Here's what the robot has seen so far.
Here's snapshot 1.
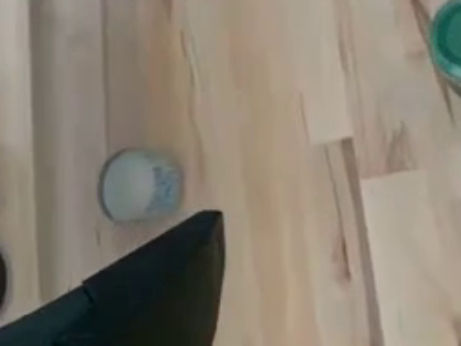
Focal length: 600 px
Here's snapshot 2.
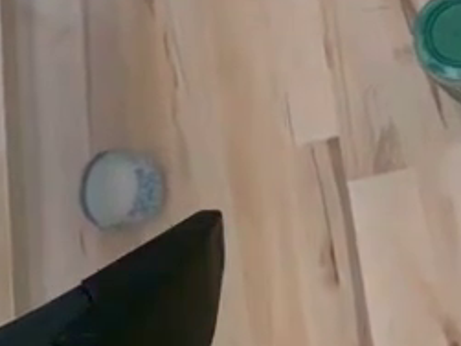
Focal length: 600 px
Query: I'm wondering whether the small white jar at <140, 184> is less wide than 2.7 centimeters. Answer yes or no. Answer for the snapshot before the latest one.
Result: No
